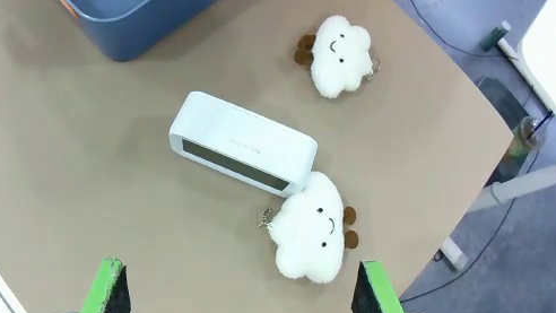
Length of the white digital clock (longest side) (millimeters)? Answer in JSON.
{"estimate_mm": 133}
Find the true width of the plush toy at 307,227. (Unit: millimeters) Answer in JSON.
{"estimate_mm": 89}
